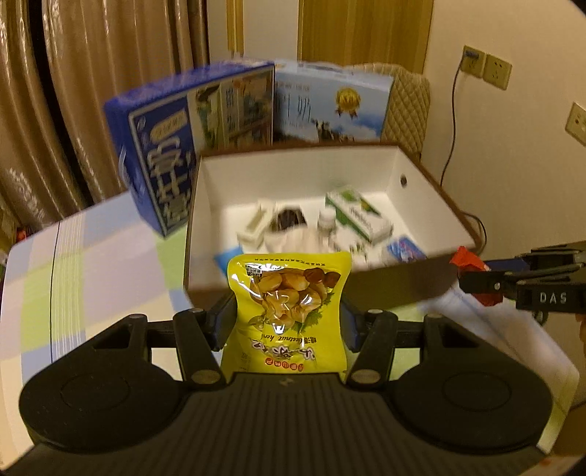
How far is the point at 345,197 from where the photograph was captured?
456 millimetres

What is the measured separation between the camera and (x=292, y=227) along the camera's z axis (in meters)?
0.376

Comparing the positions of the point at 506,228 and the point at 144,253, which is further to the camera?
the point at 506,228

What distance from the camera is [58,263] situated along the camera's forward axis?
369 mm

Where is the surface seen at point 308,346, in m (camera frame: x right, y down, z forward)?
(0.012, 0.061, 0.138)

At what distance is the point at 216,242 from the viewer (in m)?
0.424

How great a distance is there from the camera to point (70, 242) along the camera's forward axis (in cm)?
40.6

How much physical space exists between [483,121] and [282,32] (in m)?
0.645

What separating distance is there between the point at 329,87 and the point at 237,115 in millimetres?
177

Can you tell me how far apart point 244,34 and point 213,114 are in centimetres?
57.3

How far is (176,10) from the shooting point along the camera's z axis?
82.8cm

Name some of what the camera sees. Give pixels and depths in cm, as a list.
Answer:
- yellow plastic chestnut pouch [288,311]: 14.6 cm

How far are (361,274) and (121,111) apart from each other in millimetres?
332

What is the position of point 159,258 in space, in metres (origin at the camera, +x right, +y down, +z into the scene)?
(-0.200, 0.041, 0.396)

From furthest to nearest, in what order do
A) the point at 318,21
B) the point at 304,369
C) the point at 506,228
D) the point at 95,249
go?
the point at 506,228 → the point at 318,21 → the point at 95,249 → the point at 304,369

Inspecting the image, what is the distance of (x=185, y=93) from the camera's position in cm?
31.7

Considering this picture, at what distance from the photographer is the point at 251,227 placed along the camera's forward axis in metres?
0.412

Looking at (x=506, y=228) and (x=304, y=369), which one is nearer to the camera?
(x=304, y=369)
